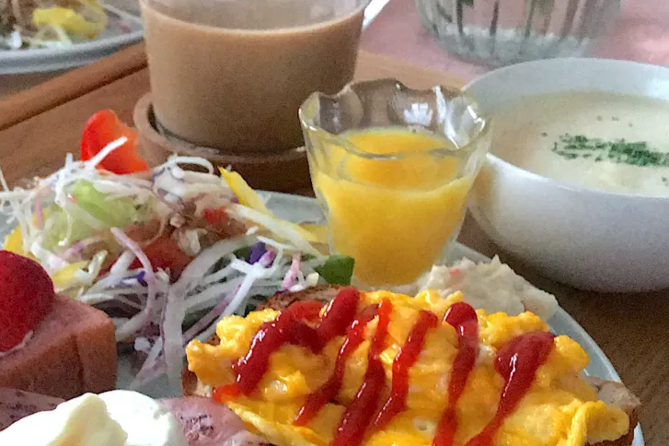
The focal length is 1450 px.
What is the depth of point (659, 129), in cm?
50.1
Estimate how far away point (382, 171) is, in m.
0.470
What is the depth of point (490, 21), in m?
0.650
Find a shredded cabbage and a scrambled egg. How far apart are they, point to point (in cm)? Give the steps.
Shredded cabbage: at (130, 238), depth ≈ 49.3 cm
Scrambled egg: at (415, 428), depth ≈ 37.4 cm
Gap in the image plane ≈ 9.8 cm
Depth gap = 49.3 - 37.4 = 11.9 cm
Distance = √(gap in the image plane² + depth gap²) = √(9.8² + 11.9²) = 15.4 cm
